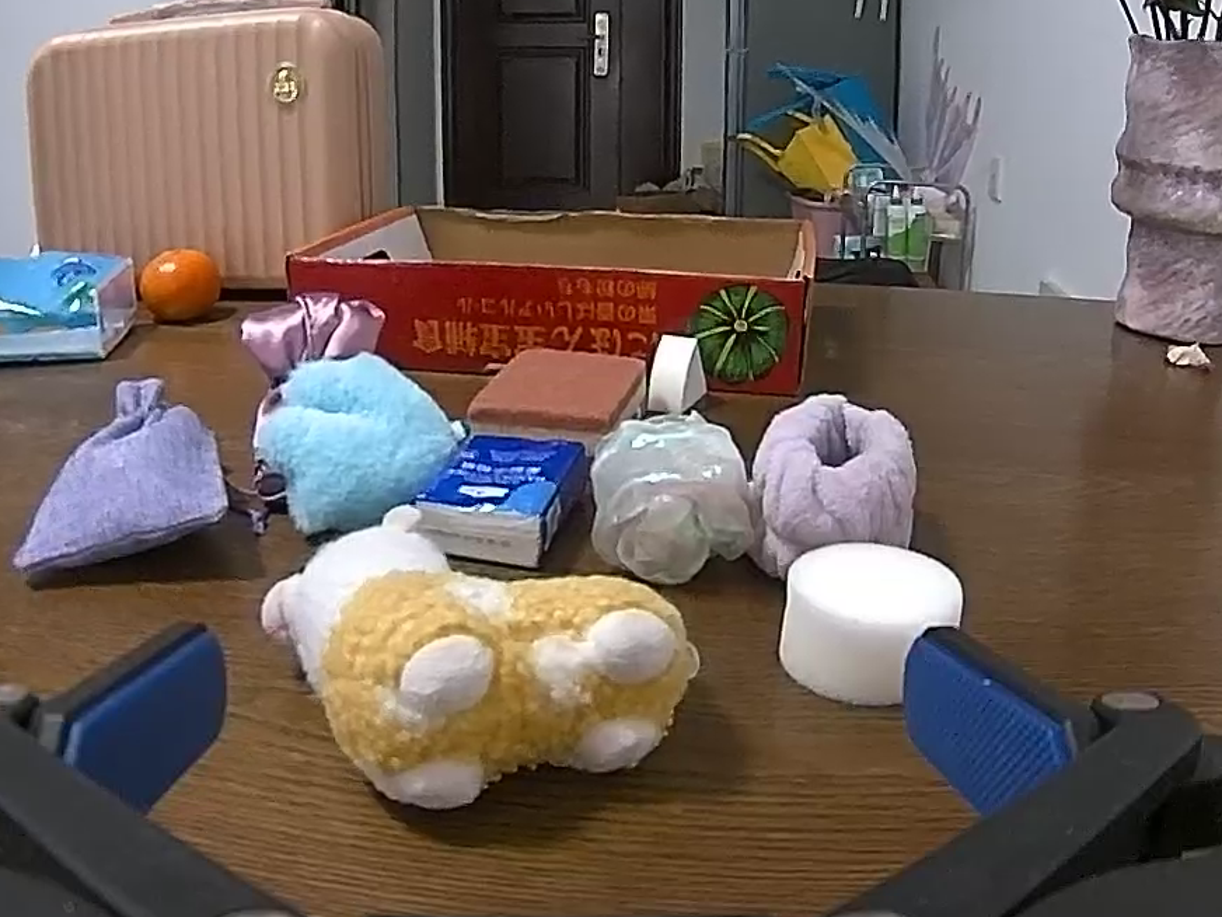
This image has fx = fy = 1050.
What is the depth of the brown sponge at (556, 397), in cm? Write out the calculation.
Actual size ~ 7.9 cm
Edge pixels: (480, 389), (640, 407)
Apparent size = sqrt((640 - 480)**2 + (407 - 389)**2) = 161 px
Depth = focal length * actual size / apparent size = 1050 * 7.9 / 161 = 51.5 cm
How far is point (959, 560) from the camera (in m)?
0.41
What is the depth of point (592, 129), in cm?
502.6
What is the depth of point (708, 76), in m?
4.88
